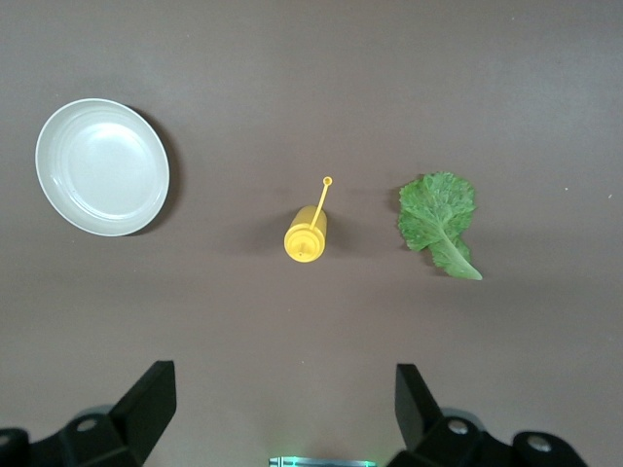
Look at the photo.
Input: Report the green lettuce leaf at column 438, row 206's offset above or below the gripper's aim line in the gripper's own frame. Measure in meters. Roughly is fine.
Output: Move the gripper 0.06 meters up.
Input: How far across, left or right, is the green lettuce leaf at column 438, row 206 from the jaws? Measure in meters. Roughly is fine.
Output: About 0.19 meters to the right, I think.
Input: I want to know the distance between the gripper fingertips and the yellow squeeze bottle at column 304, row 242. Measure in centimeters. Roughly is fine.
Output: Looks like 27 centimeters.
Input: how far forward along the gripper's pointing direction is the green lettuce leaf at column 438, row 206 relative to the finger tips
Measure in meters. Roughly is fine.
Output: Around 0.39 meters to go.
